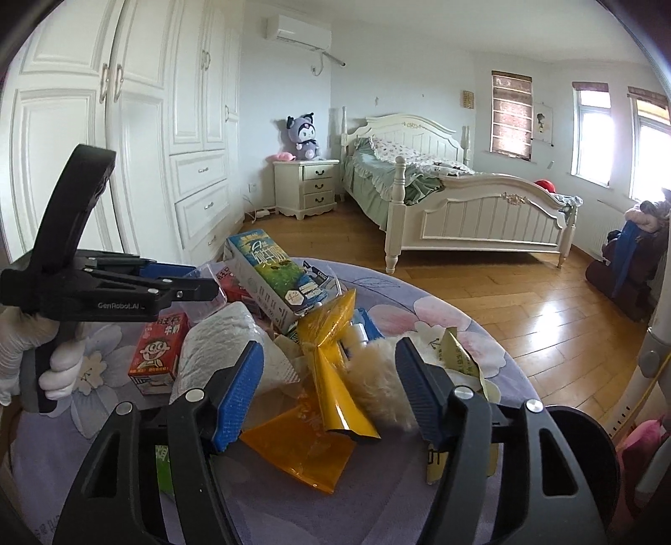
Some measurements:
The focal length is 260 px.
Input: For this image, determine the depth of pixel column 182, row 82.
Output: 85.3cm.
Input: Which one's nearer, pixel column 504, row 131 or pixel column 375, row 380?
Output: Pixel column 375, row 380.
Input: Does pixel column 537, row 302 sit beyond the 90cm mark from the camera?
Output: Yes.
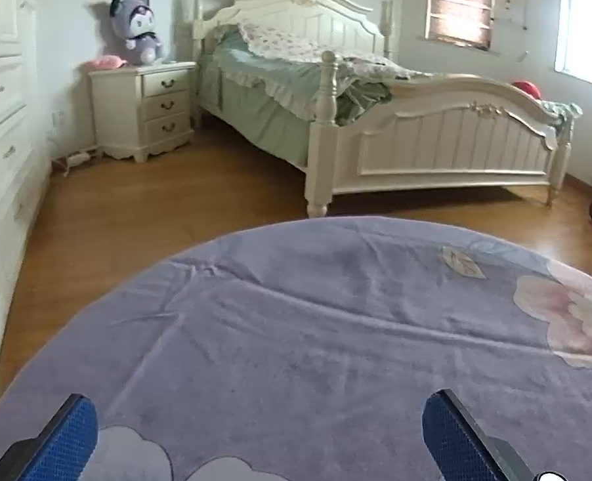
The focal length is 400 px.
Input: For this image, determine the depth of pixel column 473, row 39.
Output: 347.2cm.
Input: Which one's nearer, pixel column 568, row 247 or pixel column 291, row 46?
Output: Pixel column 568, row 247.
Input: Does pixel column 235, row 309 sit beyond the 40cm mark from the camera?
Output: No.
